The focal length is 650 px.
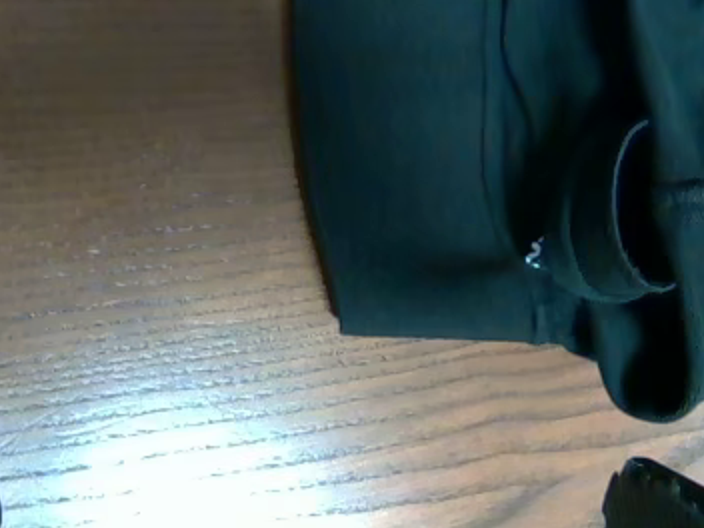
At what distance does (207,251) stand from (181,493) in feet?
0.23

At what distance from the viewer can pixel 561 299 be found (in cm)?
21.6

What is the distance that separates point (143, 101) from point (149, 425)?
8.8cm

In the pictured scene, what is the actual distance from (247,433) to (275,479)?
1.7cm

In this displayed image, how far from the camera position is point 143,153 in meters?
0.17

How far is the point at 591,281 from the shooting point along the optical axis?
0.20 m

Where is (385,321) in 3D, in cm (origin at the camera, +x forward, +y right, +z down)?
(19.8, 1.0, 1.7)

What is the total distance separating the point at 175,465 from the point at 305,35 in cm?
12.7

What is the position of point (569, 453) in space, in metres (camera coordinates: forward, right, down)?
(0.227, 0.074, 0.065)

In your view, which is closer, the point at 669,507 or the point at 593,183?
the point at 669,507

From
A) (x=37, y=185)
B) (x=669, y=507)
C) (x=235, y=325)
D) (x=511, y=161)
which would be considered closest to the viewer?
(x=669, y=507)

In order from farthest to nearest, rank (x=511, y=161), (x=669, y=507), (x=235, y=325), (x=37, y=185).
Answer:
(x=511, y=161) → (x=235, y=325) → (x=37, y=185) → (x=669, y=507)

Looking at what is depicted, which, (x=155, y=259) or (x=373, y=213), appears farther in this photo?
(x=373, y=213)

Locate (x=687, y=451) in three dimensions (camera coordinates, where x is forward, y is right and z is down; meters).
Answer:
(0.246, 0.122, 0.069)

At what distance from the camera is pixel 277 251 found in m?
0.19

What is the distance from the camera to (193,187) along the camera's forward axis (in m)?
0.18

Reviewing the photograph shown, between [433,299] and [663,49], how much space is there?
0.346 feet

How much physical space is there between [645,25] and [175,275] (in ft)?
0.53

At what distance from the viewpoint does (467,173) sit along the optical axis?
0.20 metres

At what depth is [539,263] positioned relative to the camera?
21.1 cm

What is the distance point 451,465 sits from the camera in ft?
0.69

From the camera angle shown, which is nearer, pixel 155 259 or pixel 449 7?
pixel 155 259

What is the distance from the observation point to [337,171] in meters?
0.19
